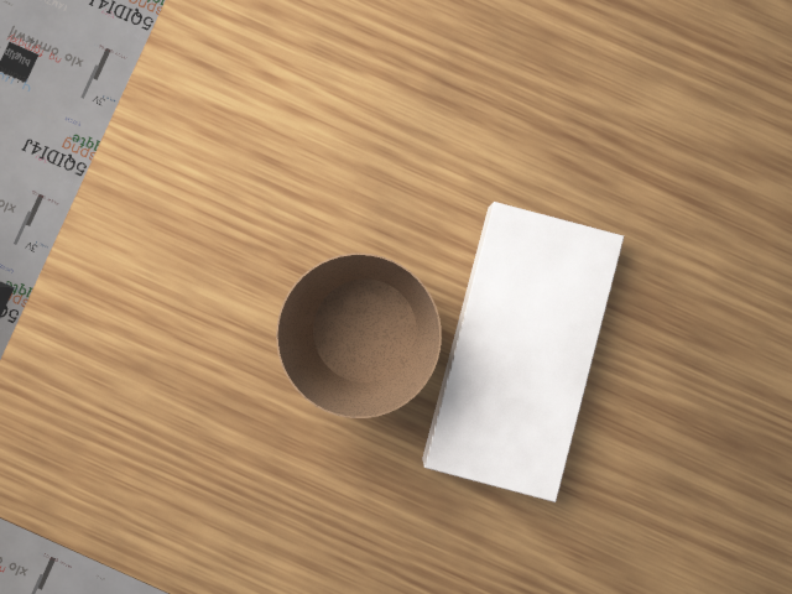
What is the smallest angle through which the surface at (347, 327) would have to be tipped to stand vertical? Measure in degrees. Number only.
90
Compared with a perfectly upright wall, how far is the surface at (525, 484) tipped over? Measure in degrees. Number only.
90
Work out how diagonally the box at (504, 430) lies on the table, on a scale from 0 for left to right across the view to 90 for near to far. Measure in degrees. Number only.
75
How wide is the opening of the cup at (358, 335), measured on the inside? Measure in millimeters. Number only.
96
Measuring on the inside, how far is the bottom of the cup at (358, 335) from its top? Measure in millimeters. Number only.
75
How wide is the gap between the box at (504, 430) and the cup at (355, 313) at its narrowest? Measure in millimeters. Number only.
20
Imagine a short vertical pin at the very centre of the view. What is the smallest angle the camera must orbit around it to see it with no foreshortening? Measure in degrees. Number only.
89
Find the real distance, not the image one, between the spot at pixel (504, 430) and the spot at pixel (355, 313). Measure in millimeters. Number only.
132
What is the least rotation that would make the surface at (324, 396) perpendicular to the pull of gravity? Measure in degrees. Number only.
85
